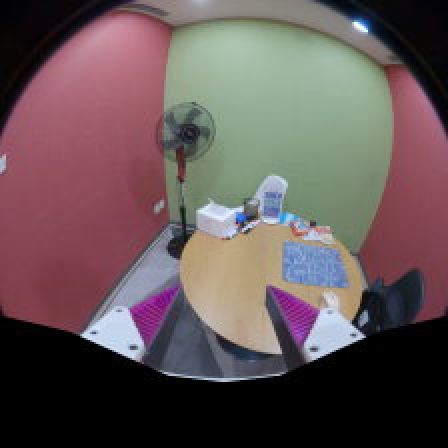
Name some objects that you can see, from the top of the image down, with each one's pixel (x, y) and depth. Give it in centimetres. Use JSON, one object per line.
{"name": "black standing fan", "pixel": [185, 133], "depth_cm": 101.9}
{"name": "blue snack packet", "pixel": [287, 219], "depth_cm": 95.2}
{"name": "white tissue box", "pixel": [221, 223], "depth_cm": 73.8}
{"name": "red snack packet", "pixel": [299, 229], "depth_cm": 83.6}
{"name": "blue patterned placemat", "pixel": [305, 265], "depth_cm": 64.7}

